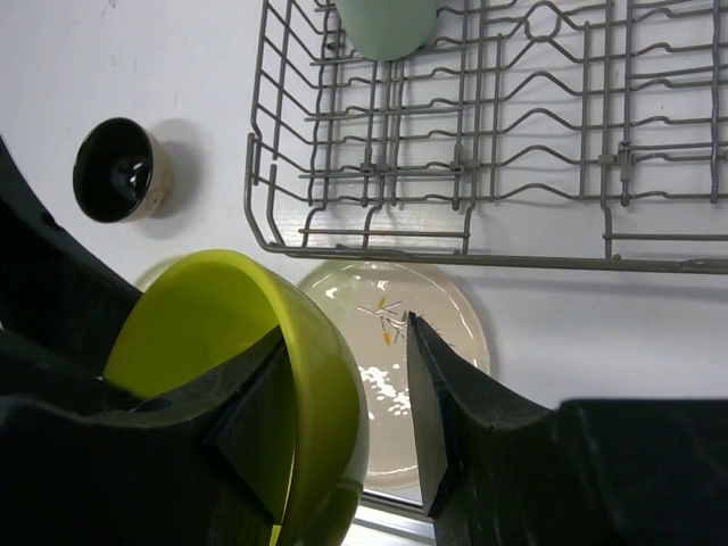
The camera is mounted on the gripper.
[request] After exchanging the two side halves of this picture, would the left half contain the part of the bowl at x=216, y=302?
[reply] no
[request] To push the dish rack at x=547, y=135 out of the shot without it ever being centred, should the camera turn right or left?
[reply] left
[request] To slide the dish rack at x=547, y=135 away from the centre of the photo, which side of it should you push on, left or right?
[reply] left
